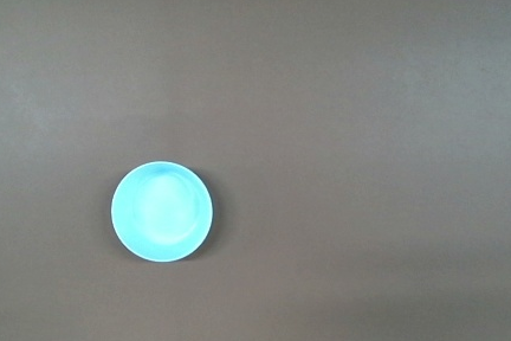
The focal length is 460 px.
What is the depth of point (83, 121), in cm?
58.2
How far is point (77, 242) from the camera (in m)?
0.596
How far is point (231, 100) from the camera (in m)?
0.571
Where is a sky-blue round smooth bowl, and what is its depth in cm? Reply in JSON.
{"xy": [161, 211], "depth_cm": 58.0}
